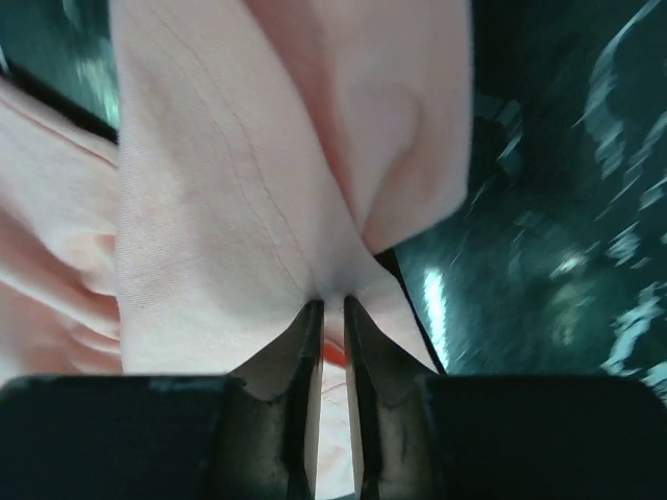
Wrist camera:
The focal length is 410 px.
**does the salmon-pink soft cloth t-shirt @ 295,130 fall within 16 cm of gripper tips
(yes/no)**
Yes.

